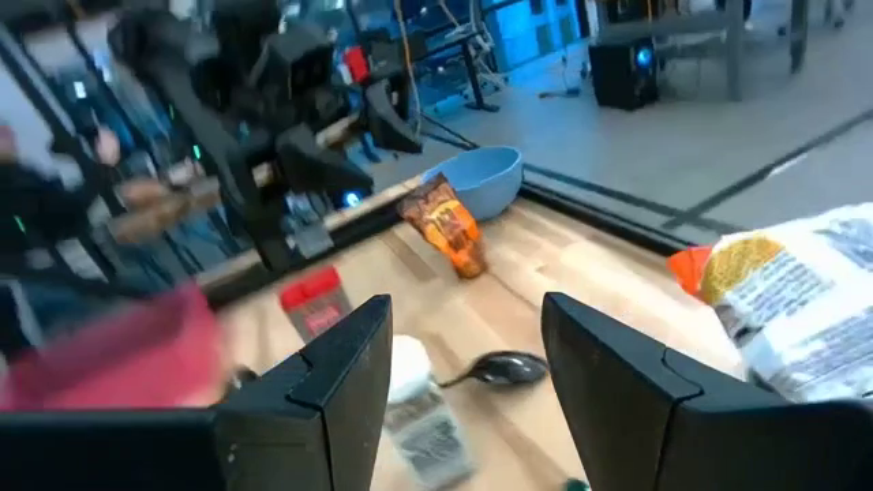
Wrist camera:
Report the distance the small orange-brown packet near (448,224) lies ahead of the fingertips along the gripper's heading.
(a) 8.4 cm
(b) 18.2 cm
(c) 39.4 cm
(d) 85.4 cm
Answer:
c
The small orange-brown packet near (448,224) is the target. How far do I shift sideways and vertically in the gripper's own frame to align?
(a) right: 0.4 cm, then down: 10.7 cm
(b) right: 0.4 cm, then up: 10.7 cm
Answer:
a
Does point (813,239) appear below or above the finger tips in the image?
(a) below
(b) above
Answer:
b
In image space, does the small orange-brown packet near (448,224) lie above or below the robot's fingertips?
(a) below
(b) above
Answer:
b
